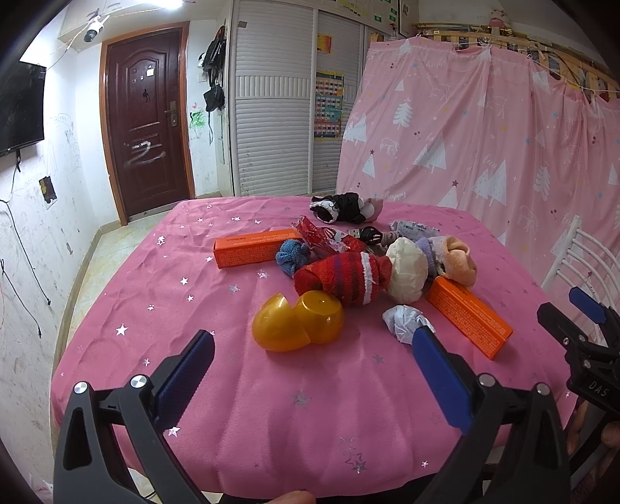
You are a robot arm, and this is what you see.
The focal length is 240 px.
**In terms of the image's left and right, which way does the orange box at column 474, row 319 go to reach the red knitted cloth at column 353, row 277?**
left

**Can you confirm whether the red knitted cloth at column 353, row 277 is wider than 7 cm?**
no

